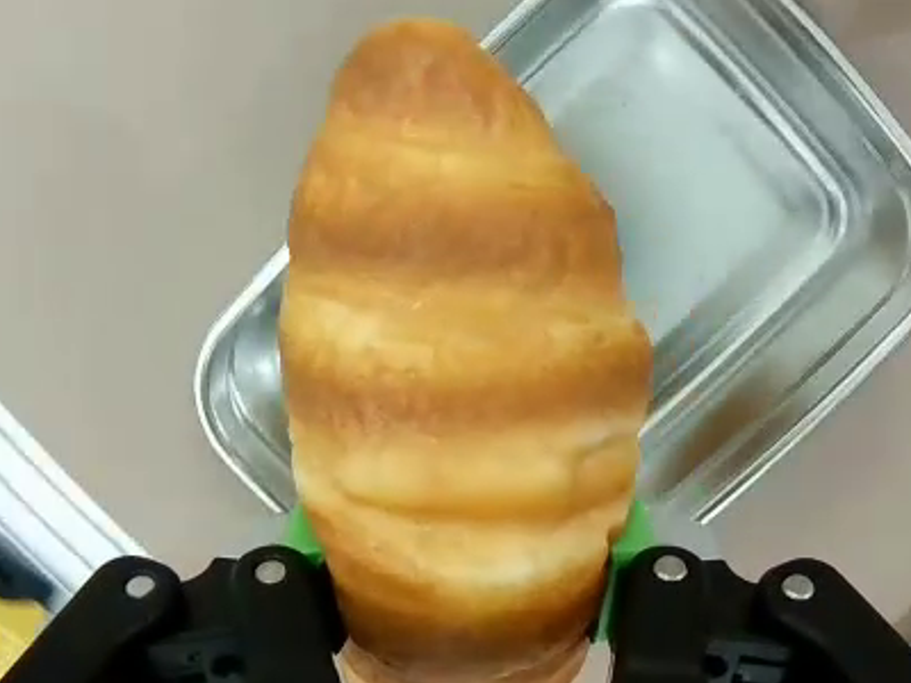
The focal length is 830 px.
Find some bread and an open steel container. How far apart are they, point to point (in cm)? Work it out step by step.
Bread: at (461, 349), depth ≈ 9.7 cm
Open steel container: at (745, 151), depth ≈ 23.8 cm
Gap across the image ≈ 9.1 cm
Depth gap = 23.8 − 9.7 = 14.1 cm
Total distance = √(gap across the image² + depth gap²) = √(9.1² + 14.1²) = 16.8 cm
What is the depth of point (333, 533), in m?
0.10
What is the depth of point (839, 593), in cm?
9.3
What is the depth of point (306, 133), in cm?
25.0
